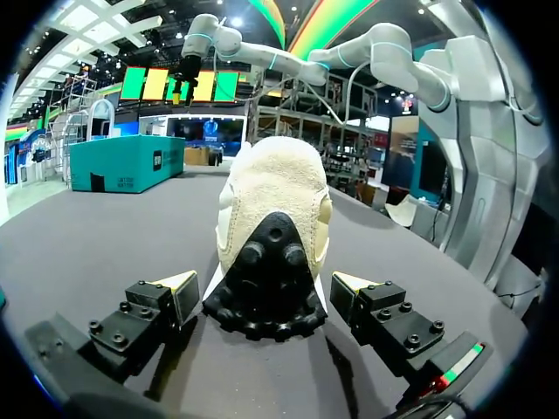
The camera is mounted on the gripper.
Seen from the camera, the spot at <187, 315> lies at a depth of 0.08m.
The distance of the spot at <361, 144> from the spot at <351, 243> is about 2.77m.
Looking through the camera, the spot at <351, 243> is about 0.26m away.
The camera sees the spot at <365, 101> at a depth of 2.22m.
